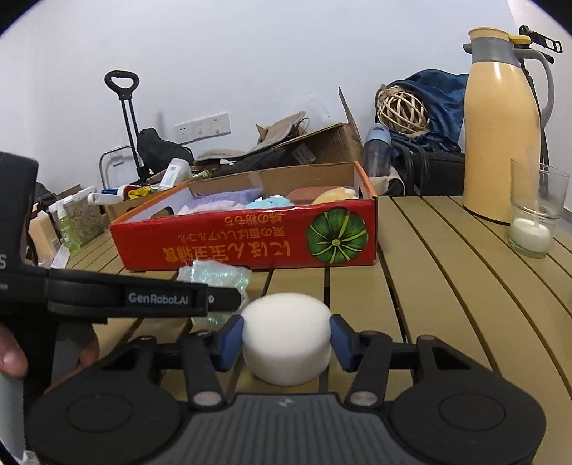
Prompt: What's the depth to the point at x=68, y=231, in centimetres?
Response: 45.3 cm

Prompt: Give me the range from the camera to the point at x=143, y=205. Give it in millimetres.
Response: 363 mm

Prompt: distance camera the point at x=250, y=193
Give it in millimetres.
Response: 434 mm

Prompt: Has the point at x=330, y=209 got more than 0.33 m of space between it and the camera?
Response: no

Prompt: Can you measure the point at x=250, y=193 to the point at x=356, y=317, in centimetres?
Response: 30.5 cm

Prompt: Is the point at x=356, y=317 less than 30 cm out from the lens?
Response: yes

